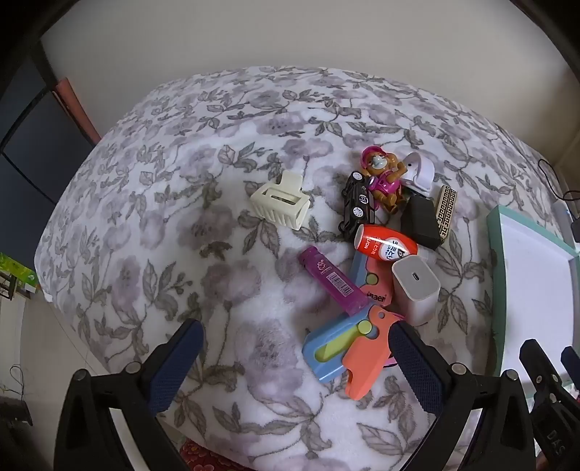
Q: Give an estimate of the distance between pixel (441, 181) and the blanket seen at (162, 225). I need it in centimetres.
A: 36.1
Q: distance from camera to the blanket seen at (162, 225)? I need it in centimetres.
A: 24.4
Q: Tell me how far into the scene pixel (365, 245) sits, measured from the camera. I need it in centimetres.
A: 16.9
